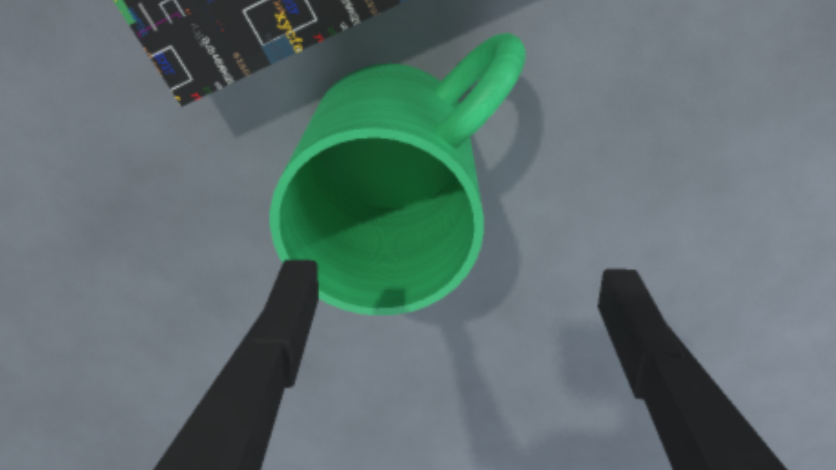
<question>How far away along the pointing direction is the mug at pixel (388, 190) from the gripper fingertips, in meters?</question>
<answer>The mug at pixel (388, 190): 0.119 meters.</answer>
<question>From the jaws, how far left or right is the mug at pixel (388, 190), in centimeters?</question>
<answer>Should be 2.5 centimeters left.</answer>
